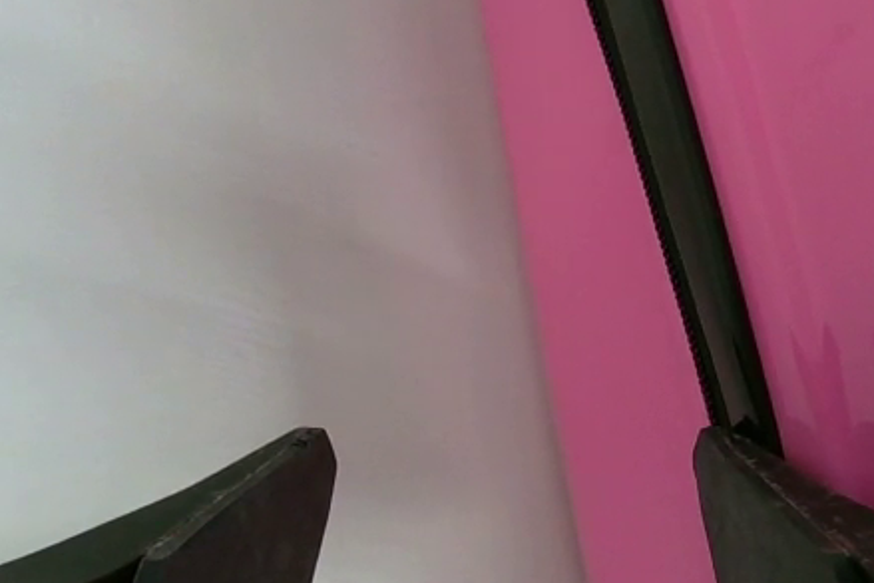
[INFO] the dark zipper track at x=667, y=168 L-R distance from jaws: Right by 2.9 cm
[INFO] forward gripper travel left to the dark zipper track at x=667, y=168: 3.6 cm
